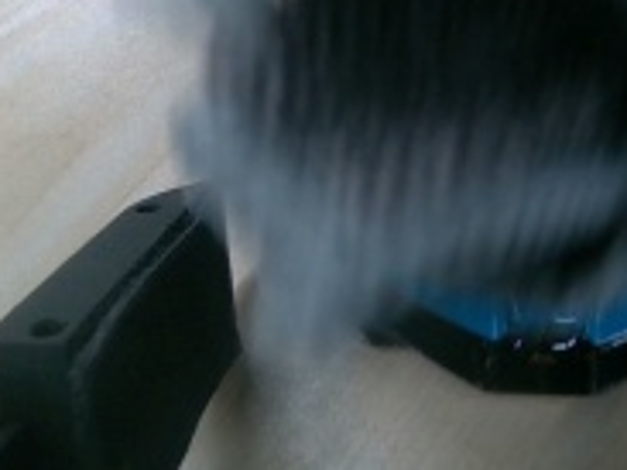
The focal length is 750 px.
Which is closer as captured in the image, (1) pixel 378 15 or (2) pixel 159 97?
(1) pixel 378 15

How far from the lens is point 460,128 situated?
0.06 metres

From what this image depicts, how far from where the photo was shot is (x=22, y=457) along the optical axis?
0.219ft

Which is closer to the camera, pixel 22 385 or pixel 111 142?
pixel 22 385

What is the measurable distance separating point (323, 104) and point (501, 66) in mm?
16

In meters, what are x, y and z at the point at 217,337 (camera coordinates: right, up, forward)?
(-0.011, -0.012, 0.093)

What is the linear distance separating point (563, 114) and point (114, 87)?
0.298 feet

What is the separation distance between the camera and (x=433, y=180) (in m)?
0.06

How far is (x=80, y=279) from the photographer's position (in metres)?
0.07

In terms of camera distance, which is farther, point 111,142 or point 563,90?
point 111,142

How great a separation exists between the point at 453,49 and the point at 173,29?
8.7cm

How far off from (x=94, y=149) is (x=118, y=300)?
0.06 meters

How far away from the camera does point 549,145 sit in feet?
0.20

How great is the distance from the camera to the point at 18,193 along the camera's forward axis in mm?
125

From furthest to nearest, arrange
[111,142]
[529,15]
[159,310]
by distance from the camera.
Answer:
[111,142] > [159,310] > [529,15]

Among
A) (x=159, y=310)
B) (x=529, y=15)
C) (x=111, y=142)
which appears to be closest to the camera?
(x=529, y=15)

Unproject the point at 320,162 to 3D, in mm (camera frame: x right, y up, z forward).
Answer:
(1, 6, 65)

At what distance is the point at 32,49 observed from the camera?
0.14 metres

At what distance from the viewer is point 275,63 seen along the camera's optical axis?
0.06m

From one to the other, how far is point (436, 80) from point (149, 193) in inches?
2.77

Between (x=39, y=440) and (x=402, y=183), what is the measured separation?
0.04 metres

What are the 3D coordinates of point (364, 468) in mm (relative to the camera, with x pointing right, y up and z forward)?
(7, -30, 99)

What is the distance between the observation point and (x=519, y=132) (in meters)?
0.06
